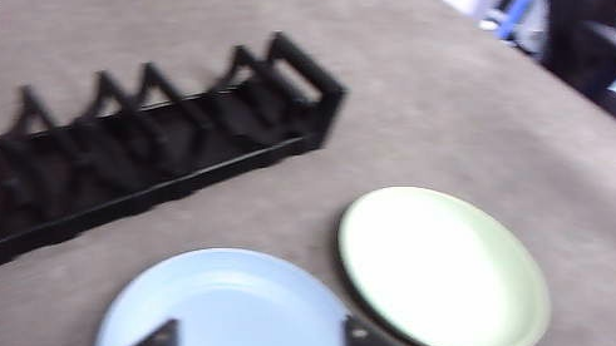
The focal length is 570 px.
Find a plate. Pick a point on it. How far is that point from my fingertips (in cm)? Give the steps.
Where the fingertips would meet: pixel (261, 336), depth ≈ 13.3 cm
Plate: pixel (434, 265), depth ≈ 55.9 cm
Forward = object depth - fingertip depth = 55.9 - 13.3 = 42.6 cm
Right of the fingertips ≈ 16.9 cm
Down from the fingertips ≈ 1.6 cm
Straight-line distance = √(forward² + right² + down²) = √(42.6² + 16.9² + 1.6²) = 45.9 cm
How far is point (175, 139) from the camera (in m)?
0.567
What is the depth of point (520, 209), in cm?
65.7
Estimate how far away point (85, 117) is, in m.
0.527
